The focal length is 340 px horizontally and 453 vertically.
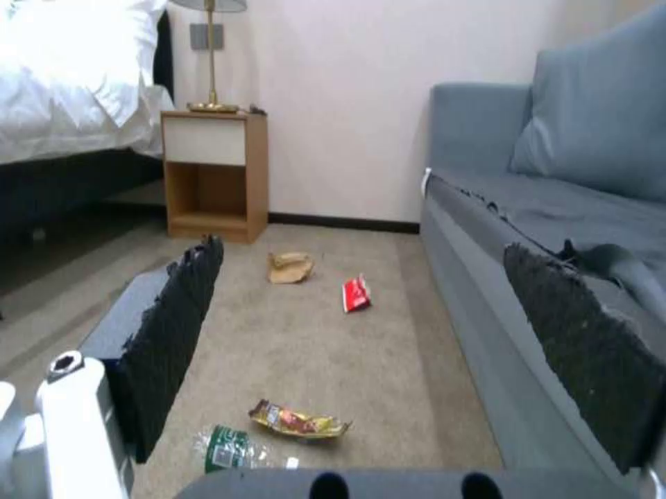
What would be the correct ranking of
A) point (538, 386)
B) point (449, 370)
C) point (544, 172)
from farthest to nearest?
1. point (544, 172)
2. point (449, 370)
3. point (538, 386)

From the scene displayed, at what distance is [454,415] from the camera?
72.8cm

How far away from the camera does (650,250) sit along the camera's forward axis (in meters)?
0.528

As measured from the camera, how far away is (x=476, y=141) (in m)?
1.523

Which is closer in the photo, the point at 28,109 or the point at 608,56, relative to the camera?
the point at 28,109

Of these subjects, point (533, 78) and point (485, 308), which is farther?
point (533, 78)

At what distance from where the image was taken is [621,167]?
101.8cm

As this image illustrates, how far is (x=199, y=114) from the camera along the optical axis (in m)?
1.450

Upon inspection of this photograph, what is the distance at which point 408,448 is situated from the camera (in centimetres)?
64.9

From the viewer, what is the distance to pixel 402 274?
53.17 inches

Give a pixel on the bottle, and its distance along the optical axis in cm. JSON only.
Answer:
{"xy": [229, 447], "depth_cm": 54.8}

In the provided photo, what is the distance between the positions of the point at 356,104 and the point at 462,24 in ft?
1.872

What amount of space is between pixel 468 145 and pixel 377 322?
871 millimetres

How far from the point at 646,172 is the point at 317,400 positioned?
41.62 inches

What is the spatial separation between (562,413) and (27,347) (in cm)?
114.1

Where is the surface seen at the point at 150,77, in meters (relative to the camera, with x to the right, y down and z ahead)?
(-0.848, -0.604, 1.547)

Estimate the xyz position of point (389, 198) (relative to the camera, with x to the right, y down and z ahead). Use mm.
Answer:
(298, -210, 1786)

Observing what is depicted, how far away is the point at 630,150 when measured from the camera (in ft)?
3.270
